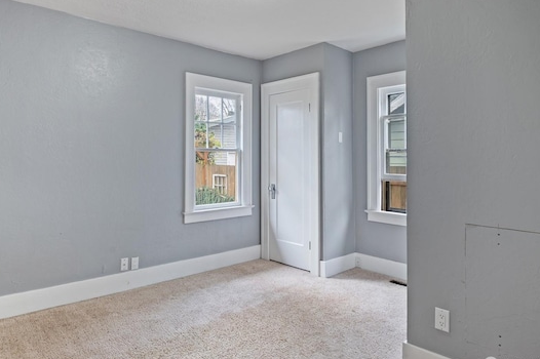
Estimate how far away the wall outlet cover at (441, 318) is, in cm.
204.9
